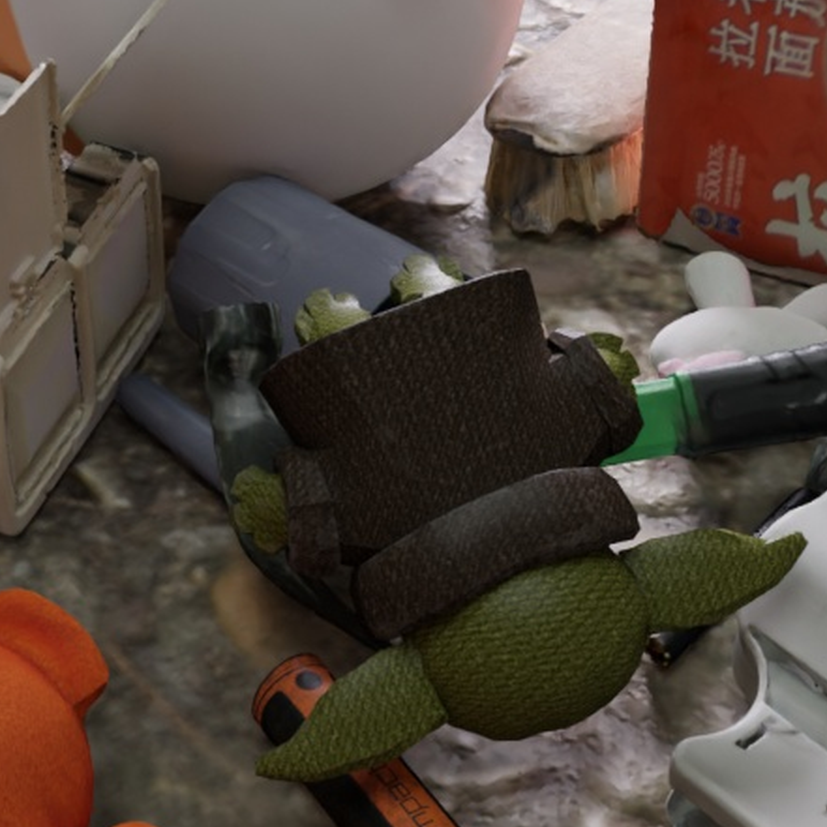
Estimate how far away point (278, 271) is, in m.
0.637
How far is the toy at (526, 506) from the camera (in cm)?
53.4
